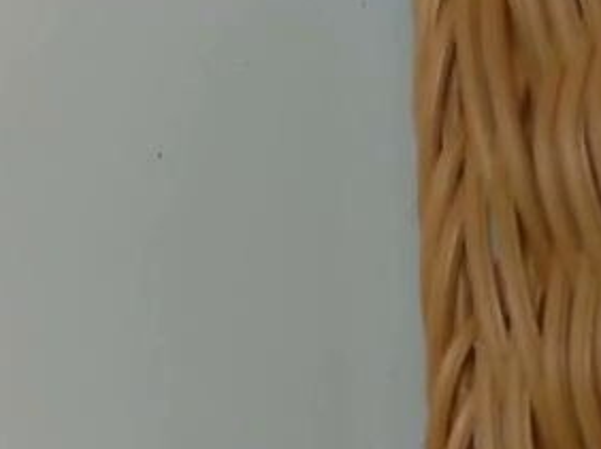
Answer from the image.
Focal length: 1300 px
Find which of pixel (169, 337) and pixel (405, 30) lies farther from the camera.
Pixel (405, 30), I'd say.

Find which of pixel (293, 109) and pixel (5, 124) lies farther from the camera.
Pixel (293, 109), I'd say.

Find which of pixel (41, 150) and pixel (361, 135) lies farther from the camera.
Pixel (361, 135), I'd say.

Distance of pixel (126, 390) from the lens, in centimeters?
About 26.3 cm.

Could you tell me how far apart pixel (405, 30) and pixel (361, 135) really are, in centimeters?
About 3.0 cm, straight-line.

